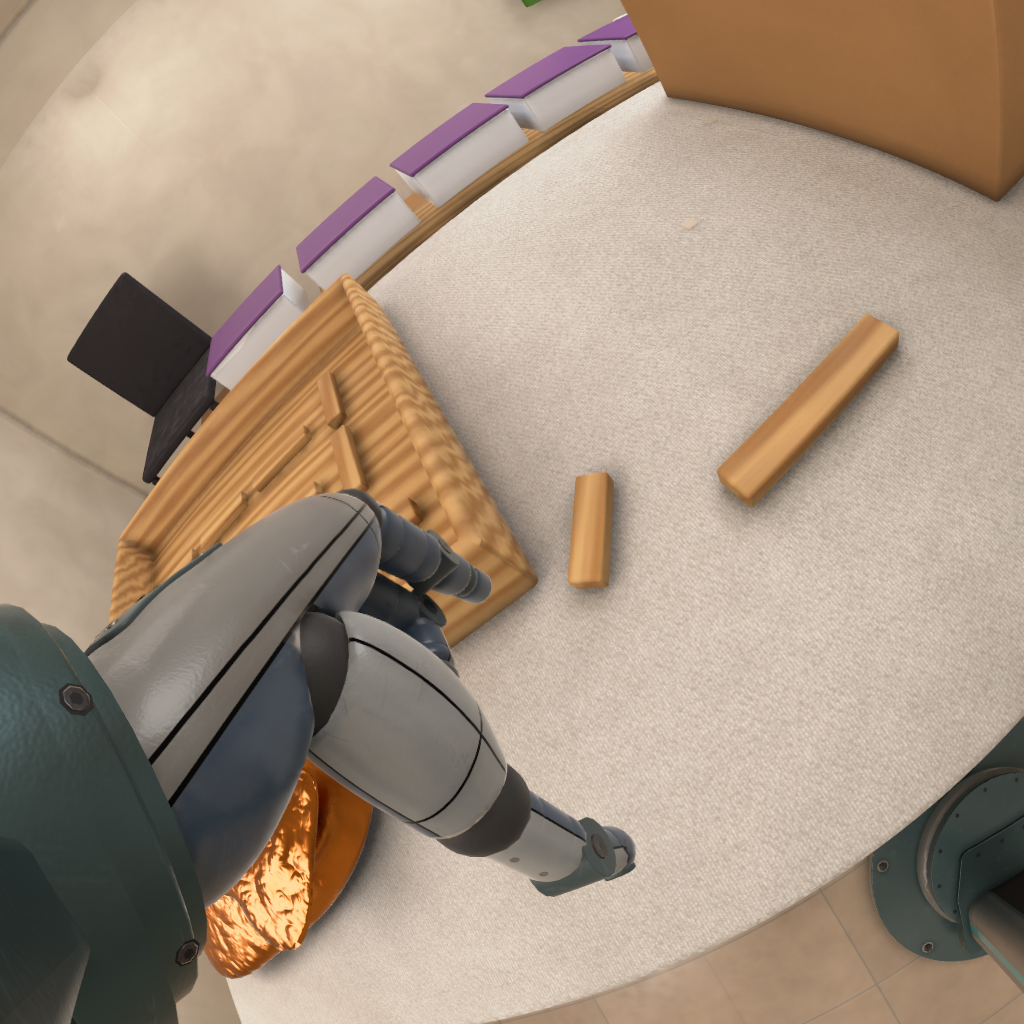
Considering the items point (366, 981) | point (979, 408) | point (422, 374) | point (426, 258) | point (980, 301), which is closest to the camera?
point (979, 408)

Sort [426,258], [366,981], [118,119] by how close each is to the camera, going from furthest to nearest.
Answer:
1. [118,119]
2. [426,258]
3. [366,981]

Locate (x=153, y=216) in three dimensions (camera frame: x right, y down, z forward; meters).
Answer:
(-1.727, -1.424, 1.794)

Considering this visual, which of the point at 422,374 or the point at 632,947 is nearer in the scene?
the point at 632,947

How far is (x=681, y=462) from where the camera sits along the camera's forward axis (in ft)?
1.827

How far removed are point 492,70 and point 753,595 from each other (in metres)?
2.789

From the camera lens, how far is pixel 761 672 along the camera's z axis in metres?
0.422

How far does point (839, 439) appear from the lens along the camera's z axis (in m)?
0.467

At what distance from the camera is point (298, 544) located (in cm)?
9.0

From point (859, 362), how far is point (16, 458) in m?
3.413

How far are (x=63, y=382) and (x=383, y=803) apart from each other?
10.677ft

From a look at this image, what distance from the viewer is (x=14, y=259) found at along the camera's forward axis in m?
1.499

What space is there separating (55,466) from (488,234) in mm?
2848

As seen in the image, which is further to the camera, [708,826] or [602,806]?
[602,806]

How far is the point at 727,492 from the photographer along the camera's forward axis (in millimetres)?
514

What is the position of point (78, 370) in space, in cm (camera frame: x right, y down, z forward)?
(-237.5, -77.5, 207.1)

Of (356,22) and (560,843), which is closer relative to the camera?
(560,843)

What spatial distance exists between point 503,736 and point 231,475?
951 mm

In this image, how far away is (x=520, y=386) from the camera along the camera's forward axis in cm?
74.2

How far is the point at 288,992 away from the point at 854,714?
2.734ft

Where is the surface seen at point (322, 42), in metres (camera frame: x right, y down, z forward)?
(-0.868, -2.150, 1.570)

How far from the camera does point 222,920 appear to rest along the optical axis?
50.2cm

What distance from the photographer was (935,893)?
54.5cm
